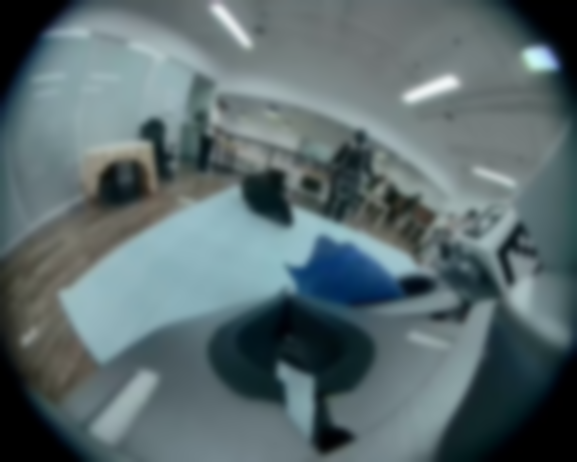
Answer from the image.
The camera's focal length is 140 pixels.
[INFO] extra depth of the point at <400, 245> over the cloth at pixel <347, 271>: 2.95 m.
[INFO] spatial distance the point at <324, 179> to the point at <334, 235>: 2.11 m.
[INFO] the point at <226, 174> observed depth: 3.07 m.
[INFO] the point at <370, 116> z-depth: 2.42 m.
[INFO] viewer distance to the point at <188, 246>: 0.28 m.
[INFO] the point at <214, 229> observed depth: 0.36 m.
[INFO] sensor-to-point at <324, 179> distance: 2.41 m.
